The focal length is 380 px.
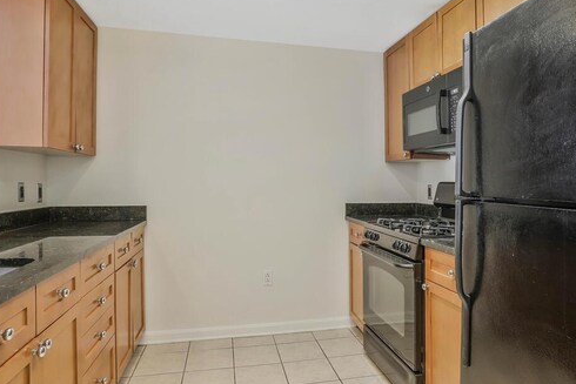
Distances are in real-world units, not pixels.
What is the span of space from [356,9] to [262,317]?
7.67 ft

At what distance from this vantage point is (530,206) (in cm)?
95

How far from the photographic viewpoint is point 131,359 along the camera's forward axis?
8.59ft

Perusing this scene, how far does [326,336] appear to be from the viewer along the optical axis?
2971 millimetres

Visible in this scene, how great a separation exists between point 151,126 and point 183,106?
0.28m

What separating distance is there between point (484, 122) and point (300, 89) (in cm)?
211

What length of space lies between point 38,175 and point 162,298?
46.7 inches

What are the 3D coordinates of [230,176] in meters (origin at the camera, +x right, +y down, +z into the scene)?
(-0.43, -0.12, 3.01)

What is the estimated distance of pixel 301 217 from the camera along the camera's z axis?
3.10 m

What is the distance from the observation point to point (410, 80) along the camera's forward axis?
2.68 metres

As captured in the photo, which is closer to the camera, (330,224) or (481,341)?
(481,341)

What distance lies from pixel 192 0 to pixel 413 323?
2.25 meters

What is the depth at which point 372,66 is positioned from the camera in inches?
125

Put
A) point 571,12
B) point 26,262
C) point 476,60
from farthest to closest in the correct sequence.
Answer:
1. point 26,262
2. point 476,60
3. point 571,12

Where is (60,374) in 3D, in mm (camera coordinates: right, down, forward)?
(-788, 636, 1428)

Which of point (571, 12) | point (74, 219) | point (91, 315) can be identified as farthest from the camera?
point (74, 219)

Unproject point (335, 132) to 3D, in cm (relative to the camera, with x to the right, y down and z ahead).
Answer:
(40, -50, 313)

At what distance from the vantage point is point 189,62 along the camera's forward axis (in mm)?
2939

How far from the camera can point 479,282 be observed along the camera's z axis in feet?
3.82

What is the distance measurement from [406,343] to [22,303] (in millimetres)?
1670

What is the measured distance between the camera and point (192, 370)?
8.14 feet

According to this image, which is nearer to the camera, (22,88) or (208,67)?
(22,88)

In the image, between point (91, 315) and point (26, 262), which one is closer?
point (26, 262)
